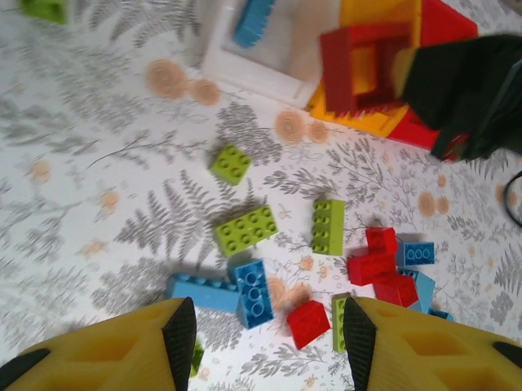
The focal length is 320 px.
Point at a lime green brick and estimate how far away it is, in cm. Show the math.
Location: (245, 231)
Edges: (218, 243), (274, 219)
Span in pixels = √((274 - 218)² + (243 - 219)²) = 61 px
True span ≈ 6.5 cm
Distance from the camera = focal length × true span / span in pixels = 320 × 6.5 / 61 = 34.1 cm
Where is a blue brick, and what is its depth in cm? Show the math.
Location: (209, 293)
Edges: (166, 285), (238, 299)
Span in pixels = √((238 - 166)² + (299 - 285)²) = 73 px
True span ≈ 6.8 cm
Distance from the camera = focal length × true span / span in pixels = 320 × 6.8 / 73 = 29.8 cm
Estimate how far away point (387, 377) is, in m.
0.06
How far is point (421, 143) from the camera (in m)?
0.44
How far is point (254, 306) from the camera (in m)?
0.33
